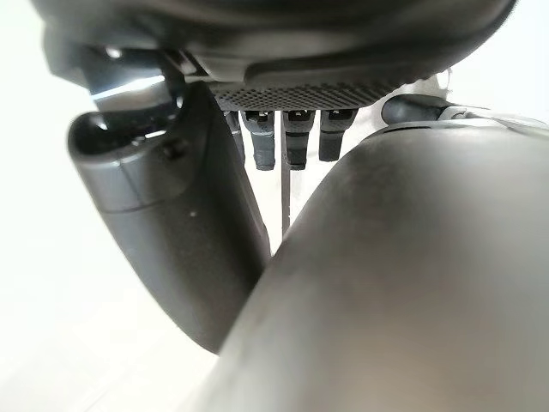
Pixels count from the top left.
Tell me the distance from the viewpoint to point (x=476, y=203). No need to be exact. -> About 3 inches
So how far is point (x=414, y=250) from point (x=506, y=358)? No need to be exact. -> About 1 inch
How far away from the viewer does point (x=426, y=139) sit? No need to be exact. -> About 4 inches
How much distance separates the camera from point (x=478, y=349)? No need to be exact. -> About 2 inches
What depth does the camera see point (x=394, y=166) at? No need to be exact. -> About 3 inches
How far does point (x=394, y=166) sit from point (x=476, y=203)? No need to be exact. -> About 1 inch
